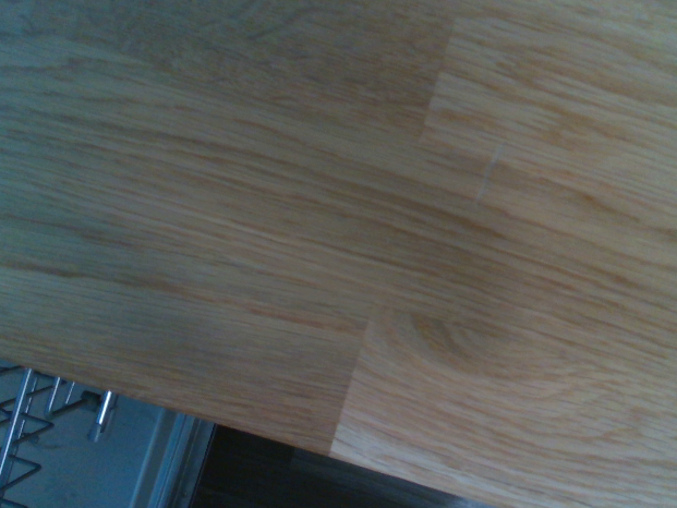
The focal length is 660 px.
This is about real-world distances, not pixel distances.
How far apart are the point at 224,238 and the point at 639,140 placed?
5.53 inches

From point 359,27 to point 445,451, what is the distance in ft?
0.47

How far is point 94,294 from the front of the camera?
219 millimetres

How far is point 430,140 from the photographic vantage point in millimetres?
219

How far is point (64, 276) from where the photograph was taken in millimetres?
219

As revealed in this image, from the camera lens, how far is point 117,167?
0.22m

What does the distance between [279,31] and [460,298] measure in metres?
0.11

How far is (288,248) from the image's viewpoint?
0.22 meters

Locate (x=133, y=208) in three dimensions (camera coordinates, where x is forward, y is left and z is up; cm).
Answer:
(21.9, 6.8, 1.5)

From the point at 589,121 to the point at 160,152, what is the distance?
0.465 feet

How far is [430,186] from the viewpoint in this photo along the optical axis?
0.717 ft

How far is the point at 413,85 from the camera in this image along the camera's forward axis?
220 millimetres

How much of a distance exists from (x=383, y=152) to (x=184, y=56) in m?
0.07

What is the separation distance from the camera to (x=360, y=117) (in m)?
0.22

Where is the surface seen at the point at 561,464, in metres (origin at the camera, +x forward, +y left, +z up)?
(0.220, -0.073, -0.069)

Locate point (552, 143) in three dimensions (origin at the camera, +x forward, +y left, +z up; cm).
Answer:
(21.9, -7.0, 3.7)

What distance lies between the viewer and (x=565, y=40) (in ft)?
0.72

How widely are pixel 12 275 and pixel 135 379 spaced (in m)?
0.05
